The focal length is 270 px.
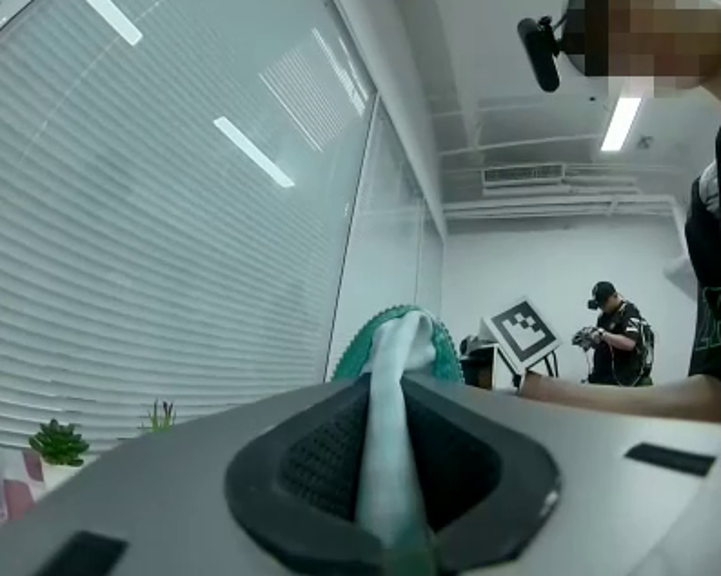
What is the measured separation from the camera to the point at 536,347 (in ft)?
0.75

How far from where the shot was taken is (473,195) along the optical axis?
2.98 meters

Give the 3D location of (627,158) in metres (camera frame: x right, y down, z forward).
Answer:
(2.883, -1.248, 1.973)

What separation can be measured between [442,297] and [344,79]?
2.52 metres

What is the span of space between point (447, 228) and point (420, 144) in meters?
1.57

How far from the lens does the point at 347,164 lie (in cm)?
102.5

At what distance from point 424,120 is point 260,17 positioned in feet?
6.17

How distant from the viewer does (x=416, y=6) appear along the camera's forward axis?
4.356 ft

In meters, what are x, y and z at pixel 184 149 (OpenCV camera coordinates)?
(-0.357, -0.259, 0.450)

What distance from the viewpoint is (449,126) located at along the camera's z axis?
2320mm

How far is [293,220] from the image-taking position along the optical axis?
77.3cm

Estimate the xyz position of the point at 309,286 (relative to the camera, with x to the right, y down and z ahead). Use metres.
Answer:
(-0.160, -0.004, 0.868)

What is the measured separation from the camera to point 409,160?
1723 mm

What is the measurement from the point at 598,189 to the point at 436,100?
2.02 meters

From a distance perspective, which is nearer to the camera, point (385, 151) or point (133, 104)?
point (133, 104)

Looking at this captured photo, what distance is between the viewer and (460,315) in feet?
9.51

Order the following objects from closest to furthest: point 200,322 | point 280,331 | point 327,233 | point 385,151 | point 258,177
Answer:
point 200,322 → point 258,177 → point 280,331 → point 327,233 → point 385,151

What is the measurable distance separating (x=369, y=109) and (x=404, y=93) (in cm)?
64.9

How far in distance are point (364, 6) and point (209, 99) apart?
3.938ft

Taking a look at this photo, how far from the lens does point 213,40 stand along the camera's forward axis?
0.43 m

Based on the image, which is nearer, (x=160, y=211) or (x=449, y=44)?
(x=160, y=211)

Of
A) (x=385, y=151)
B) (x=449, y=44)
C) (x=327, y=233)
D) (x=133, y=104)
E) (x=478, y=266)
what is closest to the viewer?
(x=133, y=104)

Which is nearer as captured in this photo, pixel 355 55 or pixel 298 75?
pixel 298 75
